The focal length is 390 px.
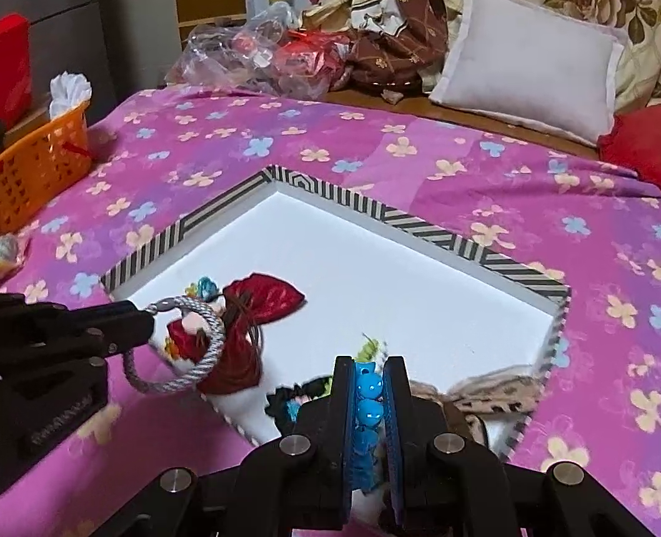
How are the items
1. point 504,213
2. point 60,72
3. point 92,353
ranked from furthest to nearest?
point 60,72
point 504,213
point 92,353

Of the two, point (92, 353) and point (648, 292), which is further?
point (648, 292)

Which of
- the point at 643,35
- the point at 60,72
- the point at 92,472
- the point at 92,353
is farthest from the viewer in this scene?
the point at 60,72

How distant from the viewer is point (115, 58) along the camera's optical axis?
4.581 feet

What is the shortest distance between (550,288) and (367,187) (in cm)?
23.1

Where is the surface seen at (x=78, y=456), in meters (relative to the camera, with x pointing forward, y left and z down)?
(0.213, 0.188, 0.135)

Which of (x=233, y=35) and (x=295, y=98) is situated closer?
(x=295, y=98)

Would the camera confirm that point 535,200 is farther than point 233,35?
No

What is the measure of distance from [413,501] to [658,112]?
2.858 feet

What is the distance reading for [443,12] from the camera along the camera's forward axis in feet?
2.441

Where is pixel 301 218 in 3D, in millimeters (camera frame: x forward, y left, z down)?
(395, 30, -52)

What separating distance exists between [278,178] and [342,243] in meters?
0.118

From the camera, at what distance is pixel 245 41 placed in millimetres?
848

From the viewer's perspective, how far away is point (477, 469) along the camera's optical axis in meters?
0.064

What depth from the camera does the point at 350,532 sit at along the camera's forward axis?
0.600ft

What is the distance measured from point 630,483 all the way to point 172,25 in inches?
67.43

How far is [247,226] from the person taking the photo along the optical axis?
0.392m

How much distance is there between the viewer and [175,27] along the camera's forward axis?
1.191 m

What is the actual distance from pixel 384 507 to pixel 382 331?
0.448ft

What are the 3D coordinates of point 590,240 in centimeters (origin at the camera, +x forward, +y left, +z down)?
(36.1, -29.0, -3.2)

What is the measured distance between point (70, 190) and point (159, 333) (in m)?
0.386

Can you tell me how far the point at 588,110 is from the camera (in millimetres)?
618

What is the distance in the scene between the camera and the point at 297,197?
1.363 ft
